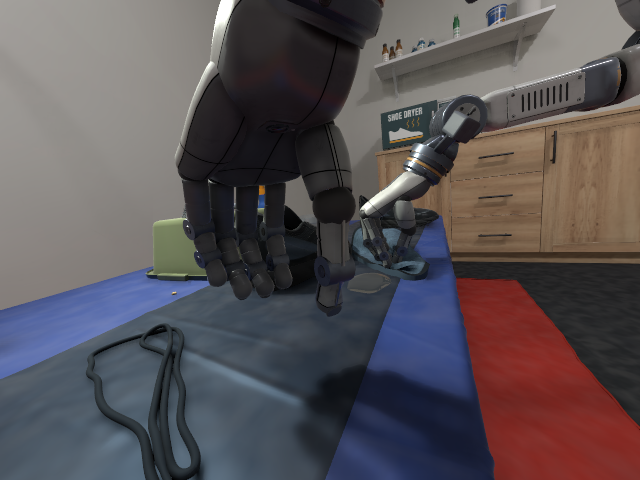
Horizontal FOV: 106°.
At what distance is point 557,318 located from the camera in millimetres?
896

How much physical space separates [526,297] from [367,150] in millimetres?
1570

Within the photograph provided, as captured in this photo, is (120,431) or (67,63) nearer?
(120,431)

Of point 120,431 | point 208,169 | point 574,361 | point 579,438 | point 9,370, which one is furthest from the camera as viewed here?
point 574,361

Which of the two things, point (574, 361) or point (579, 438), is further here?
point (574, 361)

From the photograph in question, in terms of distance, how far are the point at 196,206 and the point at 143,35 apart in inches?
56.94

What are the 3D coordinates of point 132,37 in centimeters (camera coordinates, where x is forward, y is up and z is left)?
(102.2, 85.1, 78.8)

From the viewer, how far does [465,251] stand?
1.609 m

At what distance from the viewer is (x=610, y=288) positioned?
3.516 ft

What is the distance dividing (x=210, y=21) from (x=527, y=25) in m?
1.871

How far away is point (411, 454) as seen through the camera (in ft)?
0.399

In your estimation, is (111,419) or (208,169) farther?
(111,419)

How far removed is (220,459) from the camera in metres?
0.128

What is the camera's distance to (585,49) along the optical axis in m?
1.480

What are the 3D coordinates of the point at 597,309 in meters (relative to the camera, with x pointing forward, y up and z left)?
(0.925, -0.264, -1.056)

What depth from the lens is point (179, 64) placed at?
120.9cm

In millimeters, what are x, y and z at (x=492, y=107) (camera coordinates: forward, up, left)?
(314, 171, -223)

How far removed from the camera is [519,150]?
4.561 feet

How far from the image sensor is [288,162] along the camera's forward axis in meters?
0.152

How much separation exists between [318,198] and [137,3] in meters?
1.564

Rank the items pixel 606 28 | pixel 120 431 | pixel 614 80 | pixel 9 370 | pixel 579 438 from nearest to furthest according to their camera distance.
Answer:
pixel 120 431 < pixel 9 370 < pixel 614 80 < pixel 579 438 < pixel 606 28

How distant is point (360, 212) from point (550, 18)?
222.9 centimetres

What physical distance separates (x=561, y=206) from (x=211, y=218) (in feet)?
6.174
